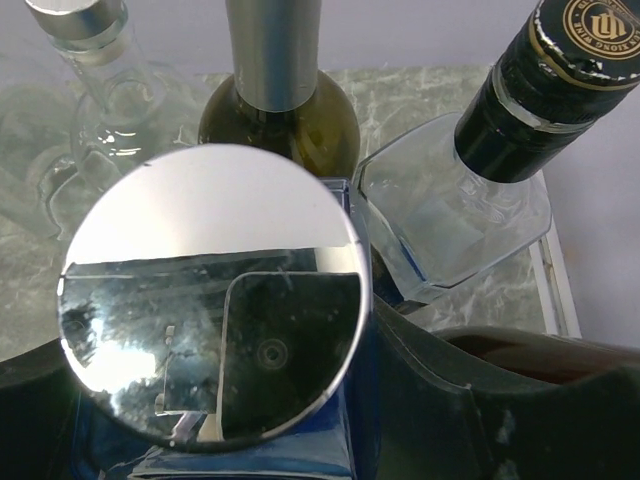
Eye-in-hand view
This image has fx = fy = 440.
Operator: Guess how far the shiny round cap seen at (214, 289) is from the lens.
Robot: about 8.0 cm
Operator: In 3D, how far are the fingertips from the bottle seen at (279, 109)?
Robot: about 6.5 cm
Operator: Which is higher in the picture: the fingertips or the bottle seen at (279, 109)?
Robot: the bottle seen at (279, 109)
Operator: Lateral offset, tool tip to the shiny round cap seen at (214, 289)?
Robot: 0.6 cm left
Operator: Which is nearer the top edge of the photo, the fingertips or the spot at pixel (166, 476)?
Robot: the fingertips
